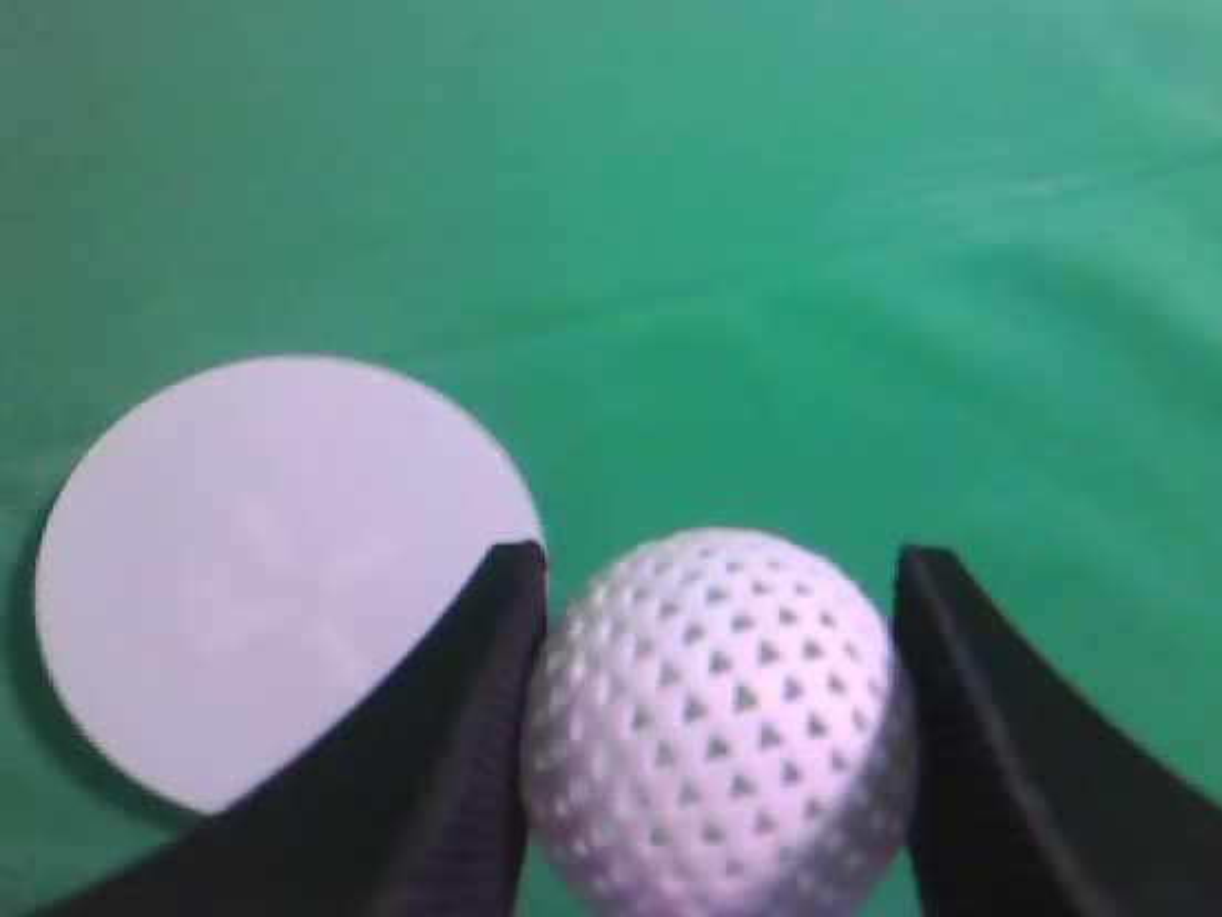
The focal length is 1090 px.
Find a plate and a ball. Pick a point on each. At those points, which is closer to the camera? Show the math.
Plate: pixel (266, 561), depth ≈ 27.0 cm
Ball: pixel (727, 720), depth ≈ 9.4 cm
Depths: 9.4 < 27.0
Answer: ball
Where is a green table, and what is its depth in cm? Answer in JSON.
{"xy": [995, 184], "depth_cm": 27.8}
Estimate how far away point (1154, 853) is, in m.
0.067
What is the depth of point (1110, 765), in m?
0.078
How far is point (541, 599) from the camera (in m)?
0.105
